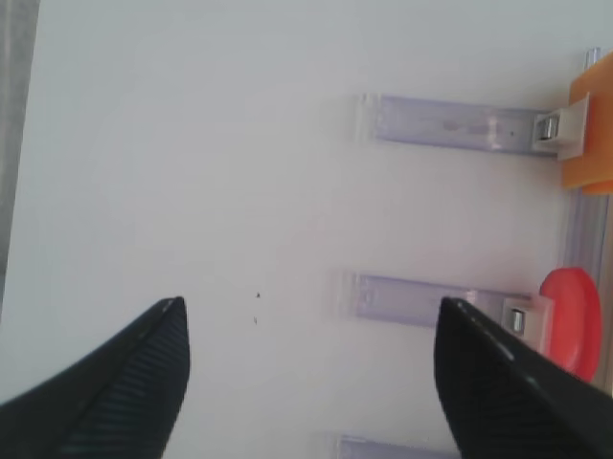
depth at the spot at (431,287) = 14 in
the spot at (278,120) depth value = 15 in
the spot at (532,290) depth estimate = 14 in
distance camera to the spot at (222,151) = 15 in
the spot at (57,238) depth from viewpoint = 16 in
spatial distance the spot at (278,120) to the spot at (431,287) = 7 in
